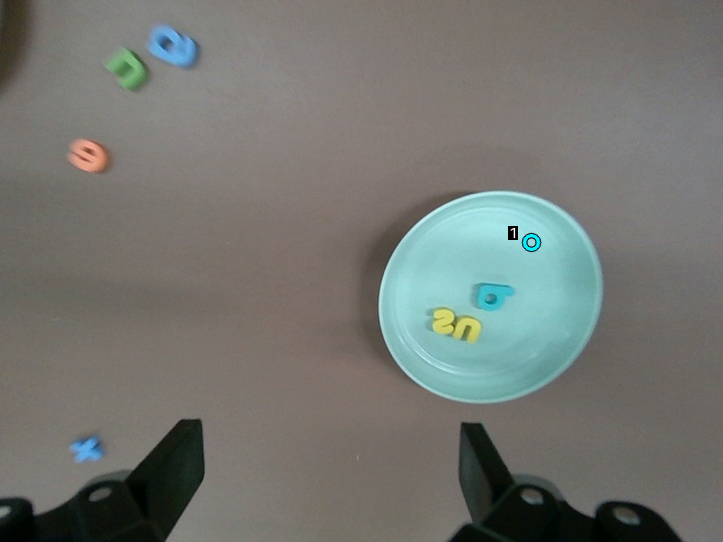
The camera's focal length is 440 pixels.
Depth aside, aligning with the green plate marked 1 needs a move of 16.3 centimetres right and 6.0 centimetres up.
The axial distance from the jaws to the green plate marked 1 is 23.4 centimetres.
